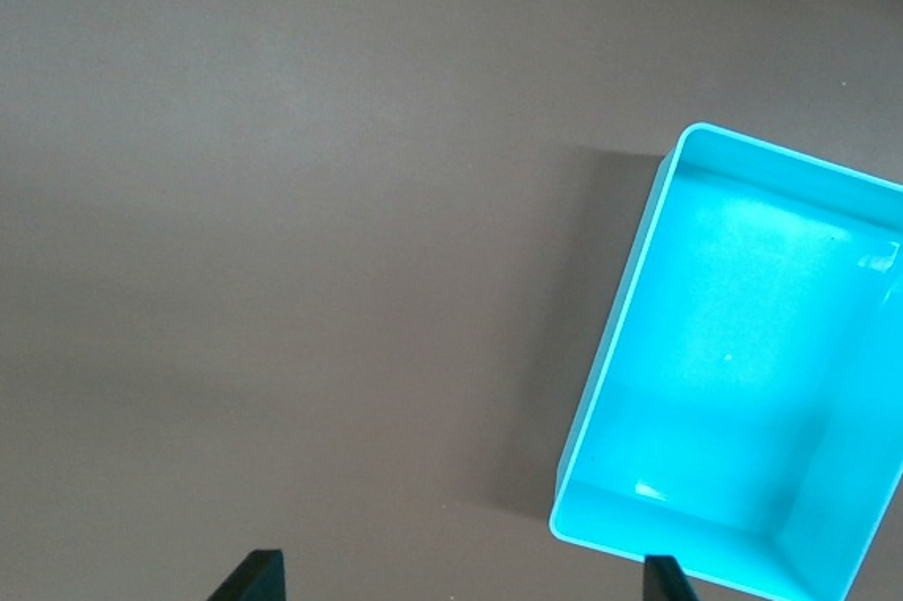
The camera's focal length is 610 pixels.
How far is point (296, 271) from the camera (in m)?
0.539
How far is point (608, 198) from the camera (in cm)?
52.0
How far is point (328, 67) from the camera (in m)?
0.506
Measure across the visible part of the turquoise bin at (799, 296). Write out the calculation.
Physical span ≈ 31.8 cm
Edge pixels: (707, 579), (845, 168)
Span in pixels = sqrt((845 - 707)^2 + (579 - 168)^2) = 434 px
